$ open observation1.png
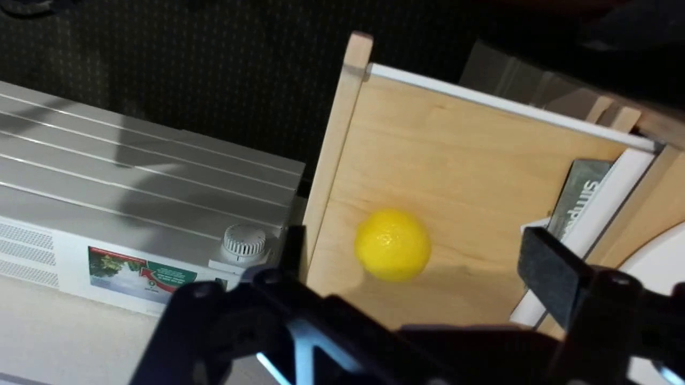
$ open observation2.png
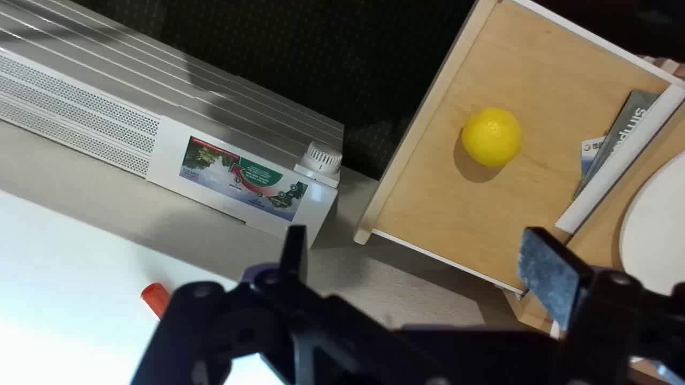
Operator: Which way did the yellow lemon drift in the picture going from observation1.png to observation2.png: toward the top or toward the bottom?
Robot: Toward the top.
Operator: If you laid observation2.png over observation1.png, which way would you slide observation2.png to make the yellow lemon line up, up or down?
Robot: Down.
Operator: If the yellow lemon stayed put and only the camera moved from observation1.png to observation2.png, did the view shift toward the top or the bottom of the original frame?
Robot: The bottom.
